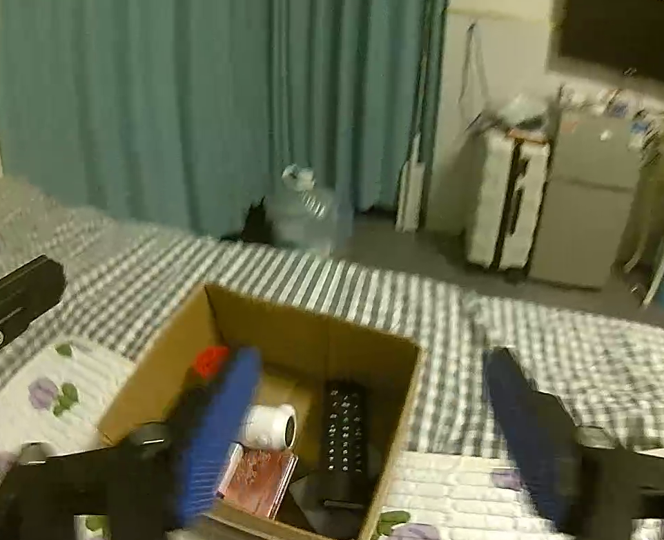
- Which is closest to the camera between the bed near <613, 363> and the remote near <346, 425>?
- the remote
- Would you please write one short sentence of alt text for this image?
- An open cardboard box holding a few small items sits on a bed in a curtained room, seen between gripper fingers.
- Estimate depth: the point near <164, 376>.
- 14.2 in
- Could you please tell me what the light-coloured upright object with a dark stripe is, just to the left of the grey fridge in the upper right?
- A white suitcase
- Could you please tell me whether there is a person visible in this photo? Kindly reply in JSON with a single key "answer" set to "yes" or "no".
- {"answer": "no"}
